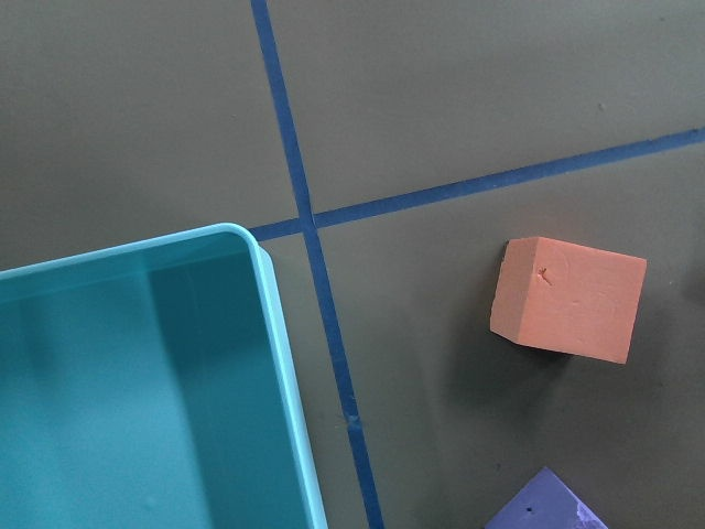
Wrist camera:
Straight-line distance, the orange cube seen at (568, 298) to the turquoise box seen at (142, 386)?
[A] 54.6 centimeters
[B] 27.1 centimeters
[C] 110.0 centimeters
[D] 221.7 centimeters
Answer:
B
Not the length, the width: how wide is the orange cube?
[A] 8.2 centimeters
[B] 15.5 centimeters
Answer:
A
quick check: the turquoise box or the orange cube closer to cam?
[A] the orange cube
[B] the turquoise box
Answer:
A
